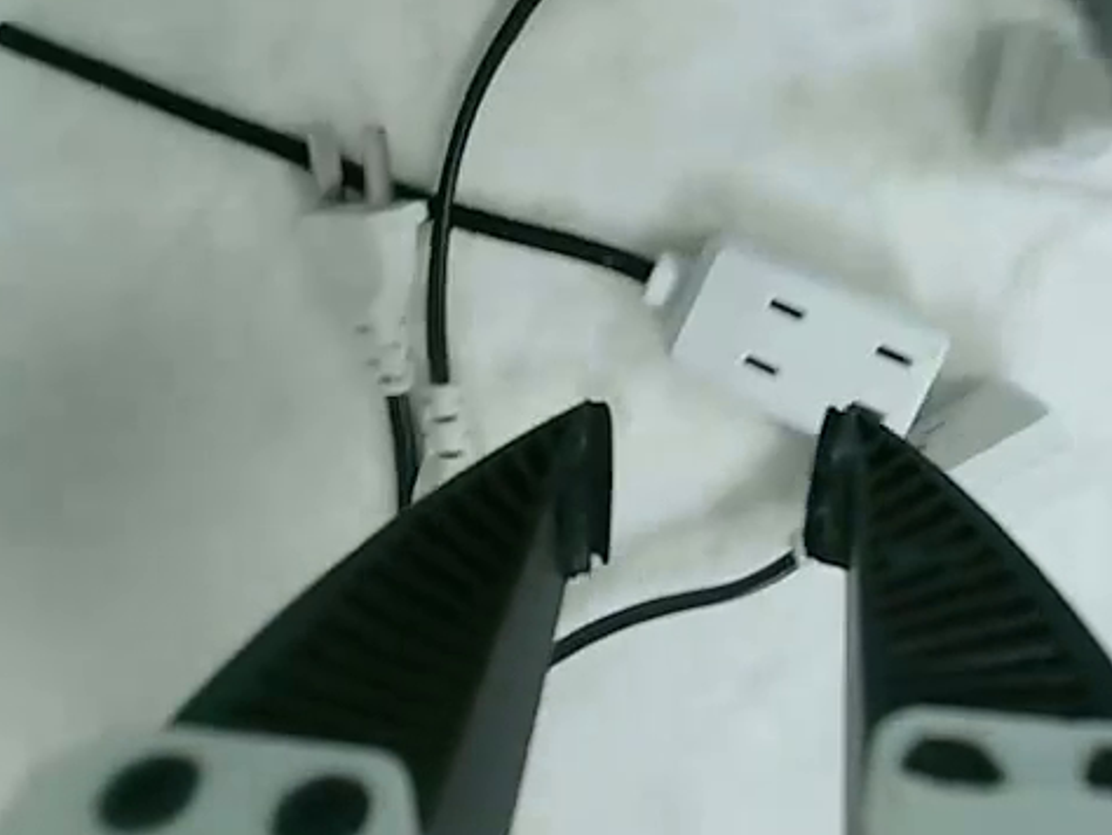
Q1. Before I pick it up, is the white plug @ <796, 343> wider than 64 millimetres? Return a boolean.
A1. False

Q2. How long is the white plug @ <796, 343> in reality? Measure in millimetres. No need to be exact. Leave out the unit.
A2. 56

